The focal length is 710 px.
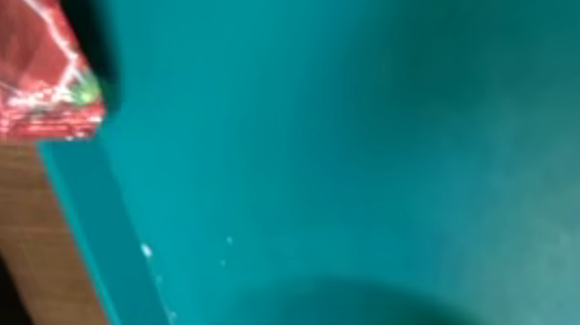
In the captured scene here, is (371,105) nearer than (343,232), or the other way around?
(371,105)

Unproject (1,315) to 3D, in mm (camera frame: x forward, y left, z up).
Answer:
(326, 119, -65)

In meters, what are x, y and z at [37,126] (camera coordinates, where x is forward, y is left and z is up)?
(0.247, 0.079, 0.011)

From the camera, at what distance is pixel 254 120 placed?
241mm

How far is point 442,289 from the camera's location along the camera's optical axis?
0.241 metres

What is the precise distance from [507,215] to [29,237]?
20.0 centimetres

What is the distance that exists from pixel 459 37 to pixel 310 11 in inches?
1.80

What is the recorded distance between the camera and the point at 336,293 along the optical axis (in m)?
0.261

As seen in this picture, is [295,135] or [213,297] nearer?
[295,135]

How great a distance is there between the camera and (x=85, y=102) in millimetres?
243

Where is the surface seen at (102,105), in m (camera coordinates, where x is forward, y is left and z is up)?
(0.245, 0.058, 0.018)

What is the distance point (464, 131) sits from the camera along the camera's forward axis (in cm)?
21.2

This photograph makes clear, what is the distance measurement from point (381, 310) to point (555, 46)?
117 millimetres

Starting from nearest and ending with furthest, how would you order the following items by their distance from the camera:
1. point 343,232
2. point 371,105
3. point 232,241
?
point 371,105, point 343,232, point 232,241

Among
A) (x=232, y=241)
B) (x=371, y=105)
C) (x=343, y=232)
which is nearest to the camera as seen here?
(x=371, y=105)

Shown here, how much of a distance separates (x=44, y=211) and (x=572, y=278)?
0.681ft

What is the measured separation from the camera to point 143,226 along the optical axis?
28.3cm

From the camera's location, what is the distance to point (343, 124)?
0.747 feet

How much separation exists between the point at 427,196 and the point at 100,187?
0.400 ft

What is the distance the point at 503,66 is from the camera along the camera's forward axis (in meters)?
0.198

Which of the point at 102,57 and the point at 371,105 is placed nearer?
the point at 371,105

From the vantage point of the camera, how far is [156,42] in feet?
0.793

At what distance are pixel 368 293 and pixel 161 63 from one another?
0.349 ft
